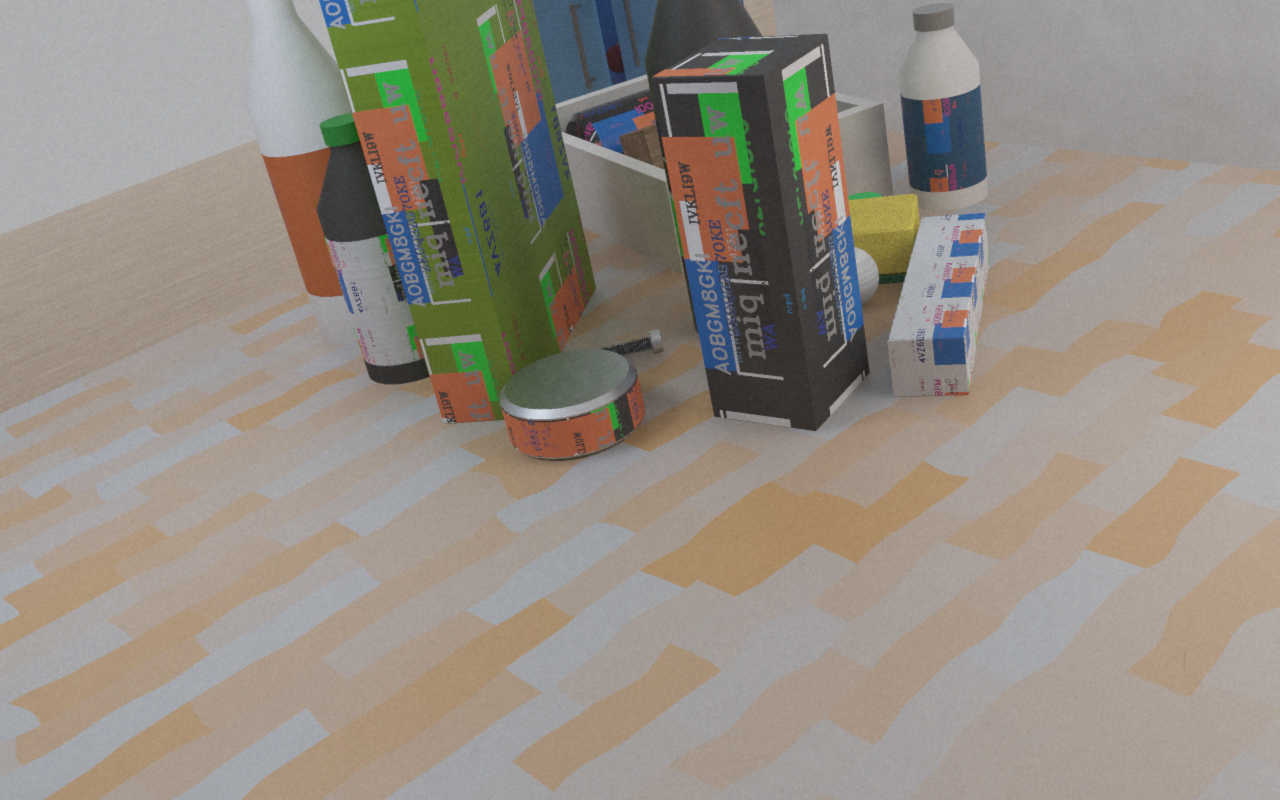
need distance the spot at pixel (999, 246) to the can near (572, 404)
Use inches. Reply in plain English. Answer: Measured point to point, the spot at pixel (999, 246) and the can near (572, 404) are 14.1 inches apart.
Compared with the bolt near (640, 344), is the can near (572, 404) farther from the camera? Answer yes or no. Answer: no
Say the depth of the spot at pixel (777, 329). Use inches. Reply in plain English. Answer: The spot at pixel (777, 329) has a depth from the camera of 29.0 inches.
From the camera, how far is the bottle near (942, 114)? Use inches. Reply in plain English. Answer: In camera coordinates, the bottle near (942, 114) has a depth of 38.7 inches.
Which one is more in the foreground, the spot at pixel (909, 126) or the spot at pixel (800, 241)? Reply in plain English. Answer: In the comparison between the spot at pixel (909, 126) and the spot at pixel (800, 241), the closer to the camera is the spot at pixel (800, 241).
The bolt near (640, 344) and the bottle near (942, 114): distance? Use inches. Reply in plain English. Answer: The bolt near (640, 344) and the bottle near (942, 114) sit about 11.9 inches from each other.
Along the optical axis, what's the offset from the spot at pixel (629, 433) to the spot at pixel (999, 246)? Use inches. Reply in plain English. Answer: The camera's distance to the spot at pixel (999, 246) is greater than its distance to the spot at pixel (629, 433) by 5.9 inches.
